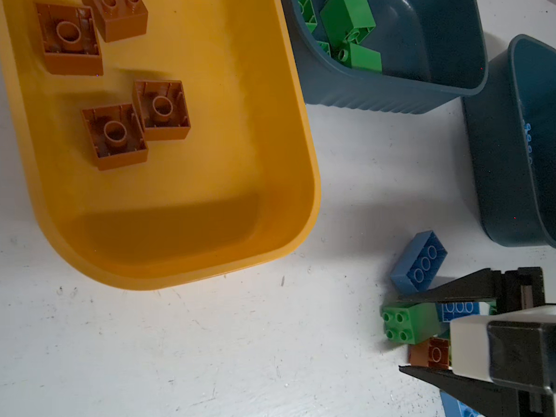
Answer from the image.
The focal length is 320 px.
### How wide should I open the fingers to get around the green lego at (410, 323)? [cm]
Looks like 3.2 cm.

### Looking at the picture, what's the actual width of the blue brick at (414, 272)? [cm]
That'd be about 4.0 cm.

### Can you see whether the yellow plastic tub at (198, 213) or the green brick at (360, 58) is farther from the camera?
The green brick is further.

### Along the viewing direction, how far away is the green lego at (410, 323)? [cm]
28.7 cm or so.

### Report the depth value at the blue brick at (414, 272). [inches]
Close to 12.2 in.

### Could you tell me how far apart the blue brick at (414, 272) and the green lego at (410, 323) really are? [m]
They're about 0.050 m apart.

